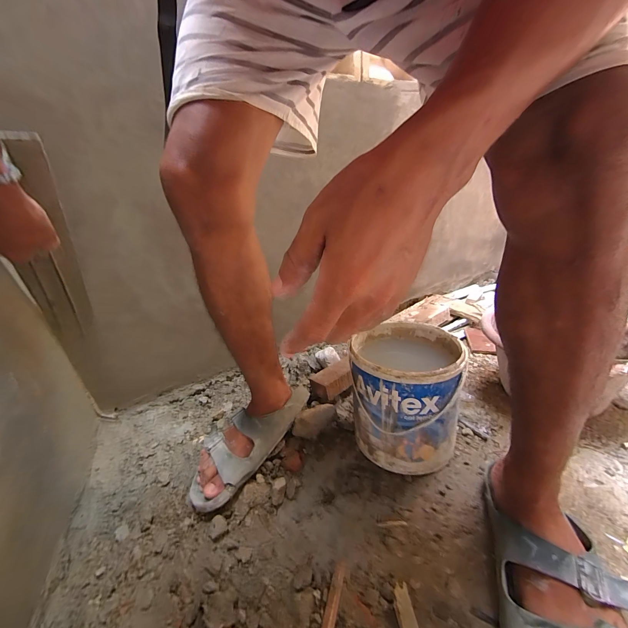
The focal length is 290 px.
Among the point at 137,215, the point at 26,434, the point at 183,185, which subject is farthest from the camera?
the point at 137,215

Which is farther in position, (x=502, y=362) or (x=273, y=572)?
(x=502, y=362)

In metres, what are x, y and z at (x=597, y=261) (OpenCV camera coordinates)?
(0.213, -0.040, 0.221)

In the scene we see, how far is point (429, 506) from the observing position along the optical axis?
423mm

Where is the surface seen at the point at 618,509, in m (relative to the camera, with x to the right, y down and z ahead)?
(0.403, 0.259, 0.390)

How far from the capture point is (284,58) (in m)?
0.325

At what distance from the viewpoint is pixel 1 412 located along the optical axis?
1.189ft

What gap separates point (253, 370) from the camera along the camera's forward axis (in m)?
0.483

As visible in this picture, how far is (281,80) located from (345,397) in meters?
0.567

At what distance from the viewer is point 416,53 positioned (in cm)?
28.0

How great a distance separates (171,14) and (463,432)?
0.723 metres

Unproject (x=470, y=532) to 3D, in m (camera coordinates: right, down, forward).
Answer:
(0.203, 0.283, 0.382)

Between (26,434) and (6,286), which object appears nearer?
(26,434)

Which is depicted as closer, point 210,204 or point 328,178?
point 210,204

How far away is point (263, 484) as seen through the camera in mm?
468

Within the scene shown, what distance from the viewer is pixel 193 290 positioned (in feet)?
2.042

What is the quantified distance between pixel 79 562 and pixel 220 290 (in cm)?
42.0

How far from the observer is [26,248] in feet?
1.237

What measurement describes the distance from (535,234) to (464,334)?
0.628 metres

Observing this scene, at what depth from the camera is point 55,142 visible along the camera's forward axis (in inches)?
17.32

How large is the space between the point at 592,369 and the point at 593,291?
0.078 m

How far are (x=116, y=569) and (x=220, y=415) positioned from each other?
0.914ft

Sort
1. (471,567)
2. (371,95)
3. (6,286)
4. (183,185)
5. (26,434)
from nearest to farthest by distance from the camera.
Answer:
1. (183,185)
2. (471,567)
3. (26,434)
4. (6,286)
5. (371,95)
